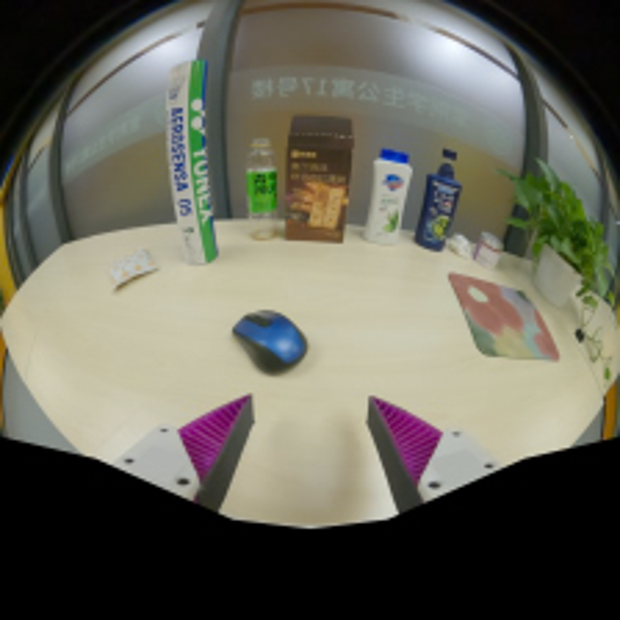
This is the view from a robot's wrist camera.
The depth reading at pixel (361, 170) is 554 mm.
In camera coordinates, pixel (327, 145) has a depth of 347 mm.
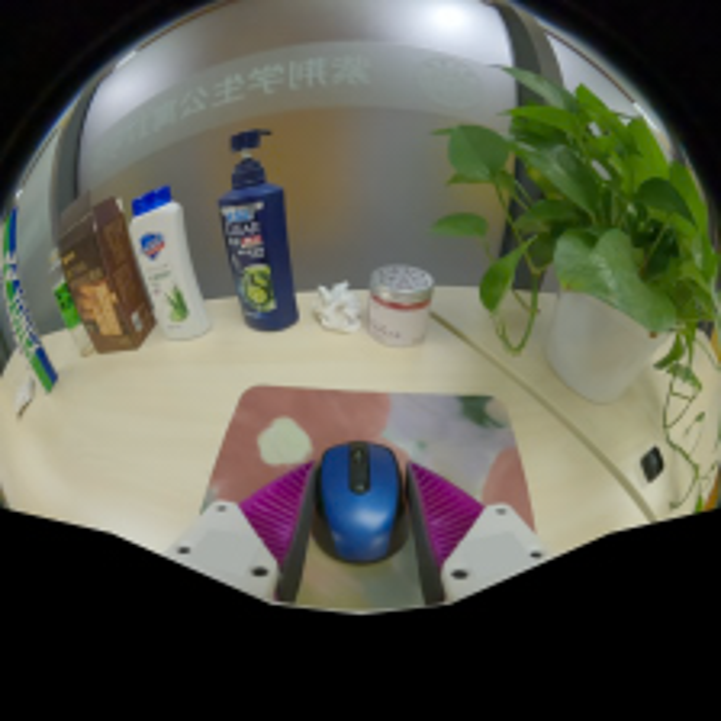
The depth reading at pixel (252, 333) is 334 mm.
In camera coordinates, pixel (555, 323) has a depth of 276 mm.
